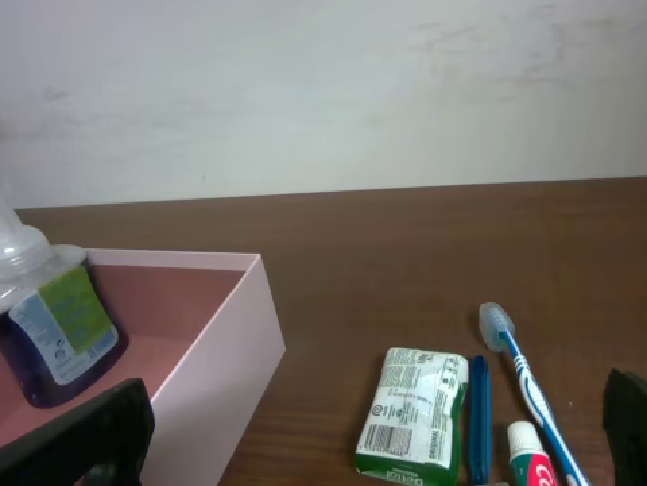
Input: If the gripper was sweeping leftward in the camera view to line up with the toothpaste tube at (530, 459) and stopped now, which describes its error, overshot or stopped short?
Output: Overshot
Input: Which answer, left or right, is the mistaken side of the gripper where the toothpaste tube sits in the camera view?
Output: Left
